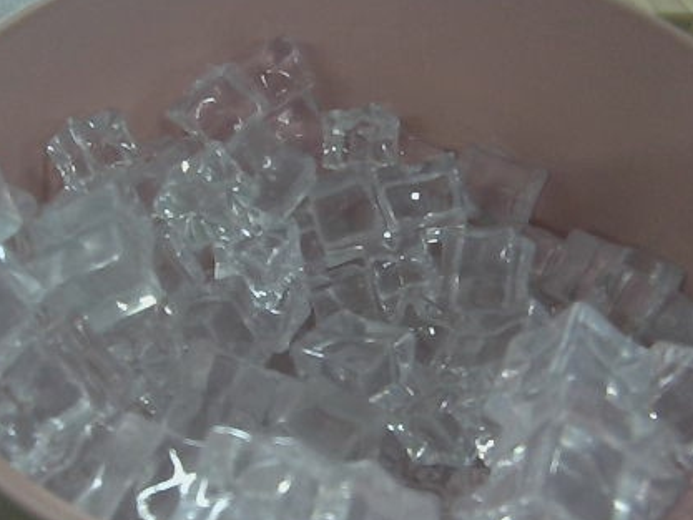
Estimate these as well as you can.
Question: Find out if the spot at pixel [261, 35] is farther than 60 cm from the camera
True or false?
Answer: False

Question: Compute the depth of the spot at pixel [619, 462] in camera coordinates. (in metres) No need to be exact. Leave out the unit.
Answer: 0.15

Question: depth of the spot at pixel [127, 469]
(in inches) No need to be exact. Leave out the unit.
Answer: 5

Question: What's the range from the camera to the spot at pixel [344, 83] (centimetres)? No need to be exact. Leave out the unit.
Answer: 25

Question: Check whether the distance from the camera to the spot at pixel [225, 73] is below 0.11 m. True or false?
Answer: False

